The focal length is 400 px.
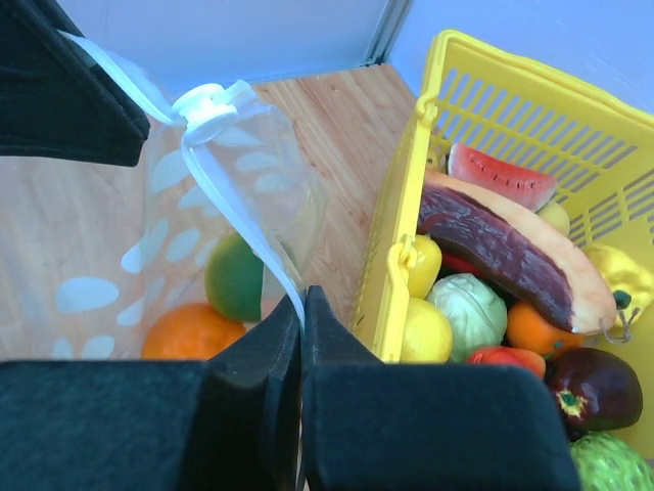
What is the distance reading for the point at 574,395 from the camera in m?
0.349

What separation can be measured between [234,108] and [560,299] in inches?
15.06

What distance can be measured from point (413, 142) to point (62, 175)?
43.1 cm

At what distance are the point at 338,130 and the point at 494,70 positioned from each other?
27.3cm

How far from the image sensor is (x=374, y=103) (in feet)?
2.318

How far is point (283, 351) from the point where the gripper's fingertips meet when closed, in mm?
63

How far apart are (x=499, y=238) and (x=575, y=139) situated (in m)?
0.186

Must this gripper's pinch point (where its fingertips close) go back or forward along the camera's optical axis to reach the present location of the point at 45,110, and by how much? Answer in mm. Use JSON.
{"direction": "back", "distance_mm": 38}

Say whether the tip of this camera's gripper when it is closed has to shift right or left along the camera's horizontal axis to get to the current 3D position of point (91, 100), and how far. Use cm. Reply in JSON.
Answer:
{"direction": "left", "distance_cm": 6.1}

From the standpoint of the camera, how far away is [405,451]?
0.029 m

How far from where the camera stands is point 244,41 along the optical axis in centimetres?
63.2

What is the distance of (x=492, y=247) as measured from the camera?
414 mm

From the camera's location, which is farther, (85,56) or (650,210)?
(650,210)

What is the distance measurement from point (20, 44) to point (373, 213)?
517 mm

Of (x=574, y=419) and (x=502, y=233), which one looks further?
(x=502, y=233)

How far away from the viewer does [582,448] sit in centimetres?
34.2

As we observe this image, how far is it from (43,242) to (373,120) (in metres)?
0.516

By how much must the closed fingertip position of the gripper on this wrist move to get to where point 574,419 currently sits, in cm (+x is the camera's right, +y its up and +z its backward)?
(22.9, -13.7, -19.9)

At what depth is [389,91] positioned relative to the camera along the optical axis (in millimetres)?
735

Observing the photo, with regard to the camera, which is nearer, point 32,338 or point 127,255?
point 32,338

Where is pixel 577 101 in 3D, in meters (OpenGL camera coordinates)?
(0.285, 0.158, -0.442)

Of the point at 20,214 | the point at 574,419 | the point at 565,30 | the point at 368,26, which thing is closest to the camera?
the point at 574,419

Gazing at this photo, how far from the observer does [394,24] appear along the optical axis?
2.418 feet

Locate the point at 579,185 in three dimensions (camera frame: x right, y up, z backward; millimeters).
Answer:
(344, 77, -530)

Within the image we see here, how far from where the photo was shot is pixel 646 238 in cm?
43.8

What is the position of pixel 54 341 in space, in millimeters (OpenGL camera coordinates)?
(-277, -101, -405)

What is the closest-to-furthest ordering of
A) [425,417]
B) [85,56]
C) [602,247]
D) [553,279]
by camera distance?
[425,417], [85,56], [553,279], [602,247]
